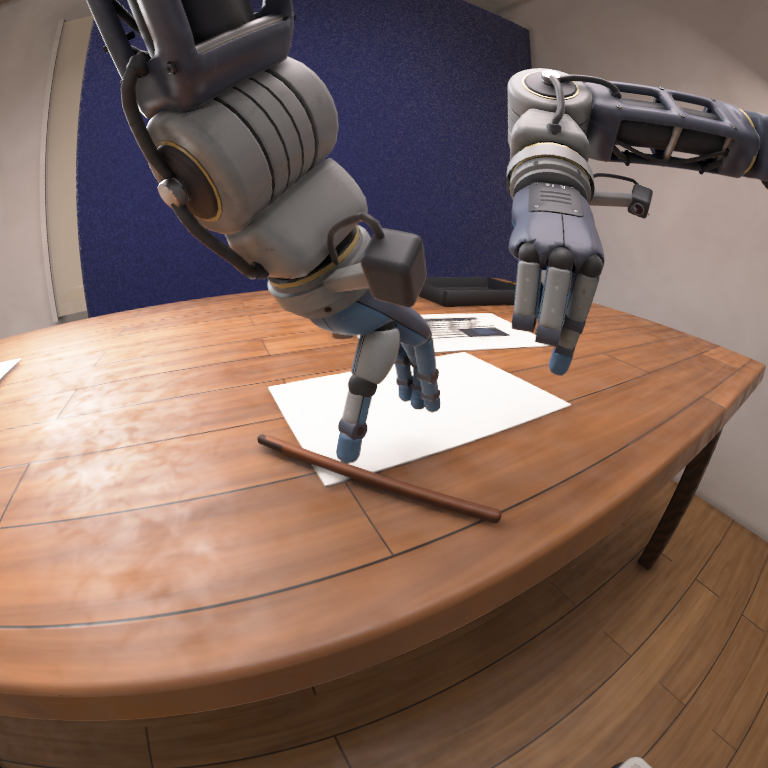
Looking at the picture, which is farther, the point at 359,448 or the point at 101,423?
the point at 101,423

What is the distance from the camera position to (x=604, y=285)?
159.9cm

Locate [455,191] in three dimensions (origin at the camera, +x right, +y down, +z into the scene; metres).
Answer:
(0.352, -0.949, 1.669)

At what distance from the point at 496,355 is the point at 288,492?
435 millimetres

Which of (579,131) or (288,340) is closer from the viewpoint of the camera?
(579,131)

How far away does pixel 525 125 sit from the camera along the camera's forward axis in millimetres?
210

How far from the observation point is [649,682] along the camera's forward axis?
1.929 ft

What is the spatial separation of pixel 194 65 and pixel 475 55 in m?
2.144

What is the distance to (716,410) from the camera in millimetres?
414

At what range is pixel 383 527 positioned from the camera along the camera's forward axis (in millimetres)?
255

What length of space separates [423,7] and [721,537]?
8.995ft

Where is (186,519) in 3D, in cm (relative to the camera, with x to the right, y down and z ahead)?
(-15.1, 10.3, 24.8)

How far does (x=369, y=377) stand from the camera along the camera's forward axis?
0.231 meters

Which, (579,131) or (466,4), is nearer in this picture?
(579,131)

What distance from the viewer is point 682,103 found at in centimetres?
91.4

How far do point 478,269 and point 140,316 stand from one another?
160.7cm

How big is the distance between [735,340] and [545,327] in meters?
1.564

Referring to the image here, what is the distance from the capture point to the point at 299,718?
0.606 metres

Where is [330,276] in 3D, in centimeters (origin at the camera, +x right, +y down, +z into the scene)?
(-2.7, -5.3, 18.0)

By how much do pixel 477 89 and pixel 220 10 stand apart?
2047 millimetres

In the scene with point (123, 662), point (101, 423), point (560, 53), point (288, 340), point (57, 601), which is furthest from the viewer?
point (560, 53)

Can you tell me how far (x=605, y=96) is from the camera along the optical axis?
8.04 inches

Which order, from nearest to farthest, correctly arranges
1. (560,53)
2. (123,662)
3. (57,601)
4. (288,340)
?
(123,662), (57,601), (288,340), (560,53)
